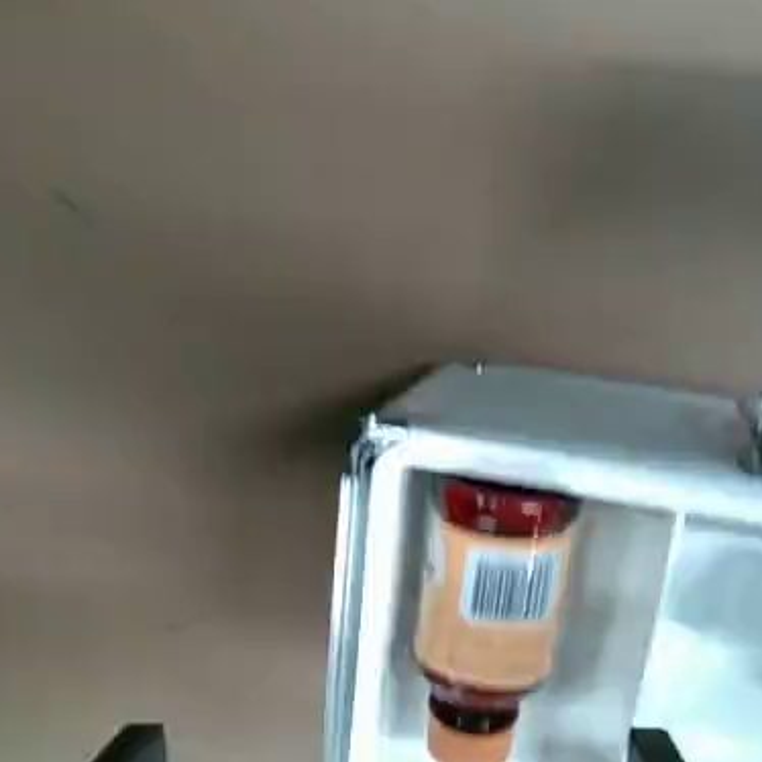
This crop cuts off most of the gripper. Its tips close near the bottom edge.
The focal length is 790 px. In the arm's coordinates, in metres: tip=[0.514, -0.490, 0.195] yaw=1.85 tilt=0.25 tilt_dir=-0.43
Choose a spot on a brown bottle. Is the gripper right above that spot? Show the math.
Brown bottle: at (481, 652)
Where the gripper would land: (462, 580)
Error right in the image ≈ 0.006 m
Error up in the image ≈ -0.023 m
Image right, in the arm's axes = (cos(yaw), sin(yaw)) = (cos(1.85), sin(1.85)) = (-0.276, 0.961)
Image up, in the arm's axes = (-sin(yaw), cos(yaw)) = (-0.961, -0.276)
Move = error right * image right + error up * image up = 0.006 * (-0.276, 0.961) + (-0.023) * (-0.961, -0.276) = (0.020, 0.012) m
Target = tip + move = (0.514, -0.490) + (0.020, 0.012) = (0.534, -0.478) m
Distance to move = sqrt(0.020^2 + 0.012^2) = 0.023 m
Lined up (within 0.02 m)? 0.023 >= 0.02, so no
